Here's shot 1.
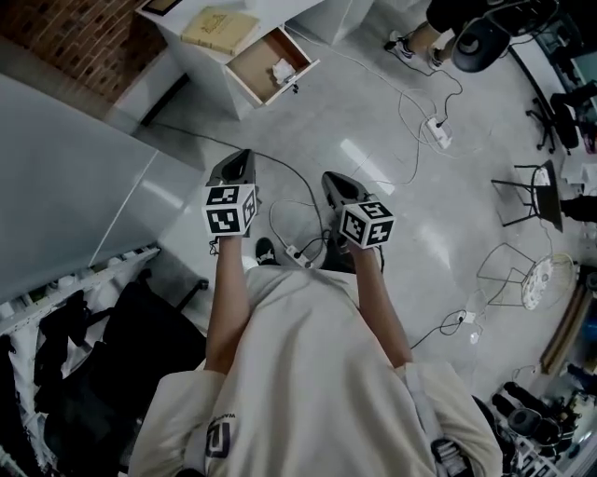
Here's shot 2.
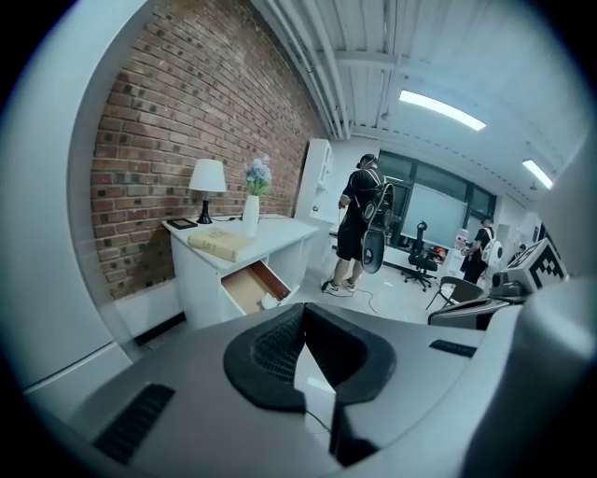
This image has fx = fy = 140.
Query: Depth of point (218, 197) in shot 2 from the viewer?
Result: 36.3 inches.
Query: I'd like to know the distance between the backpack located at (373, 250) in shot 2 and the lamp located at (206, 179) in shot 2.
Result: 55.4 inches.
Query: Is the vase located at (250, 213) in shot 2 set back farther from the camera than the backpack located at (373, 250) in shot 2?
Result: No.
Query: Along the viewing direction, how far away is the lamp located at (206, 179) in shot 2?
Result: 24.8 inches.
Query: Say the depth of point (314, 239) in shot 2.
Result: 81.3 inches.
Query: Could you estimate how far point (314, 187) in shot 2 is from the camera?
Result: 78.8 inches.
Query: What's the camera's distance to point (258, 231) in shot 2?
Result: 33.4 inches.
